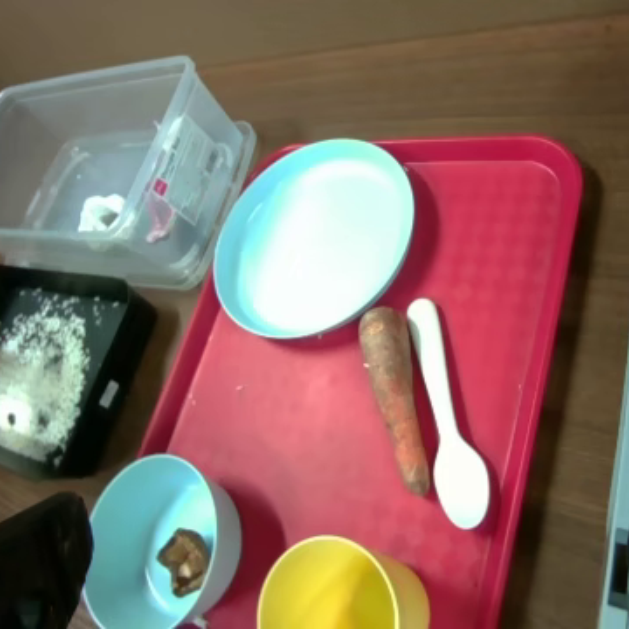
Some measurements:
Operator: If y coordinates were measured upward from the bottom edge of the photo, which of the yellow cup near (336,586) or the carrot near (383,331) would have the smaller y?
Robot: The yellow cup.
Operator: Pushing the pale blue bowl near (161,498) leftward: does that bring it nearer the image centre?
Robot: No.
